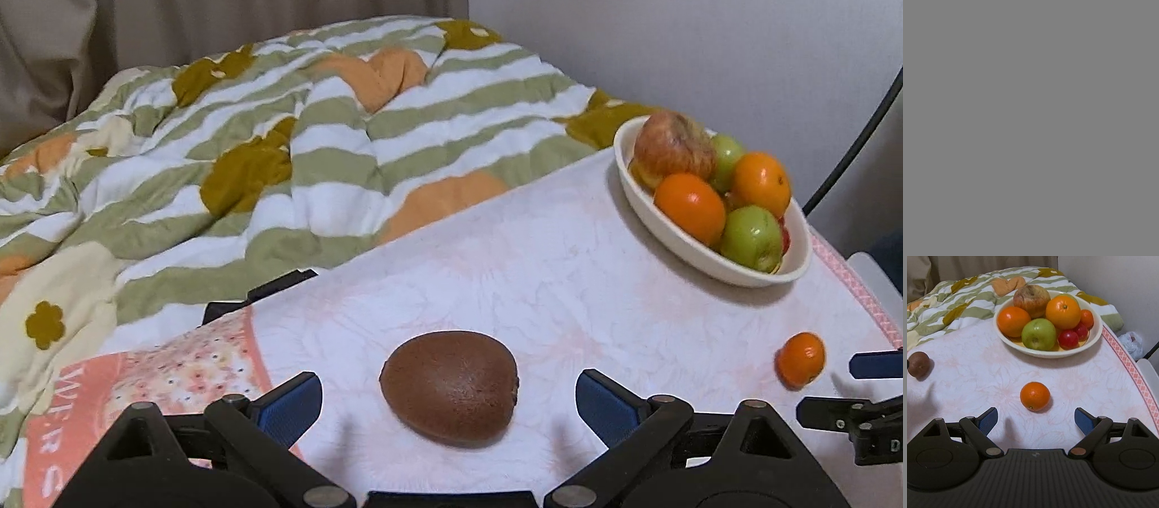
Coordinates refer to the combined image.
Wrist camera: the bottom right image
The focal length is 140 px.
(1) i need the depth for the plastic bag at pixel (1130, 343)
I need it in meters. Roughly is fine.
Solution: 0.59 m or so.
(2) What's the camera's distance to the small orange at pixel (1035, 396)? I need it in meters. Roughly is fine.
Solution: About 0.17 m from the camera.
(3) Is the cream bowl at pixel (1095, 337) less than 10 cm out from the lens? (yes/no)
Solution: no
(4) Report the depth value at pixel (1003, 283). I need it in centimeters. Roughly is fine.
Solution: 69 cm or so.
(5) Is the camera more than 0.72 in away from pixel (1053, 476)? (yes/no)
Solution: yes
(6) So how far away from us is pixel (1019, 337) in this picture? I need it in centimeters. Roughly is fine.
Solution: Roughly 25 cm.
